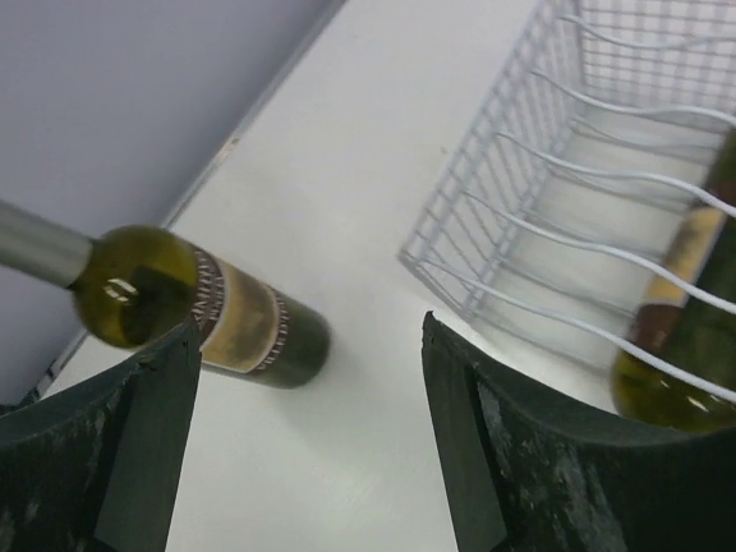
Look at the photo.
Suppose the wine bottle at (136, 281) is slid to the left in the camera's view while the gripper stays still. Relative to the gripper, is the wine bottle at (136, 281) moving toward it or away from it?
away from it
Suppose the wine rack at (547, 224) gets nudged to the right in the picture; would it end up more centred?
no
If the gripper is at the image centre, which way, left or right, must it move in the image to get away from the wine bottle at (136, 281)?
right
